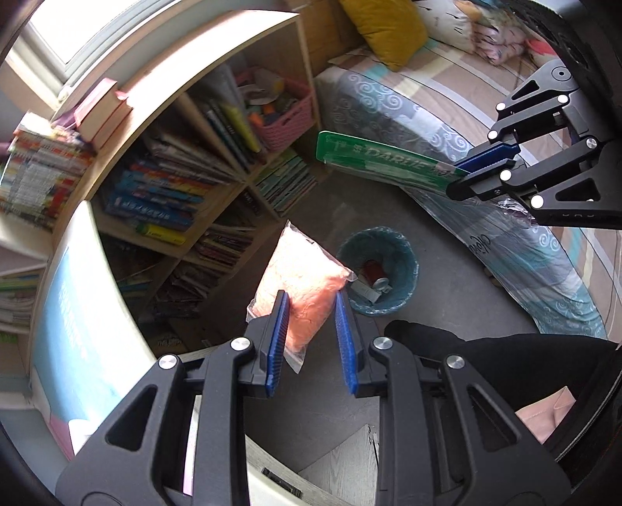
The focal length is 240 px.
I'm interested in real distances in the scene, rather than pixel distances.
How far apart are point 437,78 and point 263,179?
0.702m

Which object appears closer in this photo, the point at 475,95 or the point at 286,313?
the point at 286,313

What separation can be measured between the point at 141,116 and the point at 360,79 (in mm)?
597

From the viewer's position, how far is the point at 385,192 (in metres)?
0.988

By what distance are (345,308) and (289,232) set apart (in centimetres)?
5.6

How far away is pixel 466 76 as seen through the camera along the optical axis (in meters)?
0.585

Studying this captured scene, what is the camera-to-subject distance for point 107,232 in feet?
1.162

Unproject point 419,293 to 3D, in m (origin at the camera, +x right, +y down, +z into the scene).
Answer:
(0.420, 0.196, 0.862)

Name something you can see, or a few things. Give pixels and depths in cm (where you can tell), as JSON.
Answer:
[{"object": "bin", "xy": [404, 269], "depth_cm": 71.3}, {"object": "green card", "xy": [373, 160]}]

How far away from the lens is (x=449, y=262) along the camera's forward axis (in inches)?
34.29

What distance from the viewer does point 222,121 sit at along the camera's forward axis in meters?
0.460

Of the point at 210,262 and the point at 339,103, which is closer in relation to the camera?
the point at 339,103

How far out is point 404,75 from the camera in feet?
1.938

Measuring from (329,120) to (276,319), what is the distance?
84.6cm

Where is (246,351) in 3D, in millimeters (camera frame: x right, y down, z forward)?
(-22, 36, 73)

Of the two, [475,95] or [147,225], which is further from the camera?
[475,95]

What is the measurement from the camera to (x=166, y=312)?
0.711 meters

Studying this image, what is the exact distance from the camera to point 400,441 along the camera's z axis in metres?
0.039
